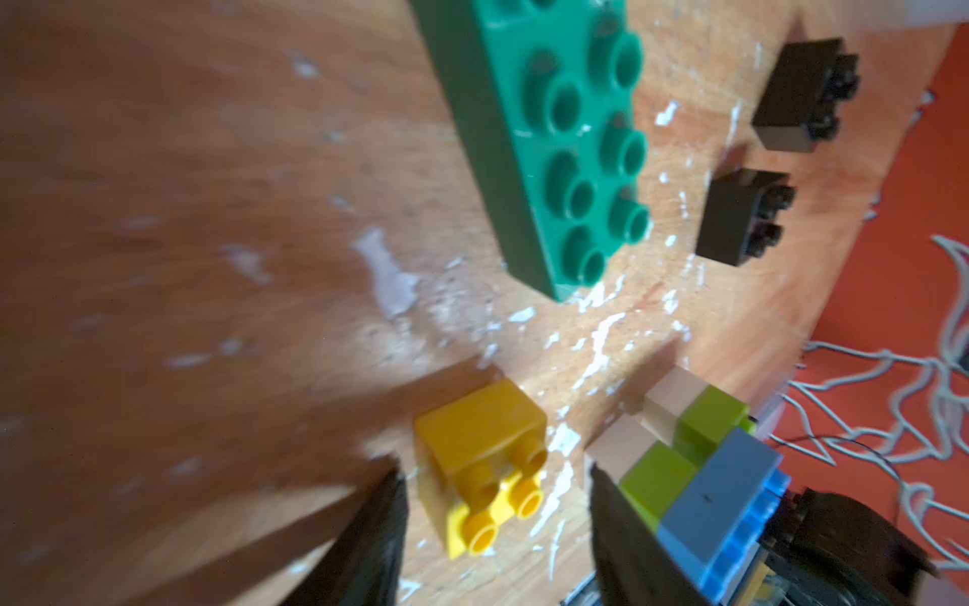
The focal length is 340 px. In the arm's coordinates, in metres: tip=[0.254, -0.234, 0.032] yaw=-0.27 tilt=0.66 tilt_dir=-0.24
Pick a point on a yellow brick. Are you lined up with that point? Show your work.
Yellow brick: pixel (485, 462)
Spot straight below the gripper: (490, 486)
Error right in the image ≈ -0.005 m
Error up in the image ≈ 0.016 m
Image right, in the arm's axes = (cos(yaw), sin(yaw)) = (cos(-0.27), sin(-0.27)) = (0.964, -0.267)
Image up, in the arm's axes = (-sin(yaw), cos(yaw)) = (0.267, 0.964)
Move = error right × image right + error up × image up = -0.005 × (0.964, -0.267) + 0.016 × (0.267, 0.964) = (-0.001, 0.017) m
Target = tip + move = (0.254, -0.234) + (-0.001, 0.017) = (0.253, -0.217) m
Length of the move = √((-0.001)² + 0.017²) = 0.017 m
Lined up (within 0.02 m)? 0.017 < 0.02, so yes
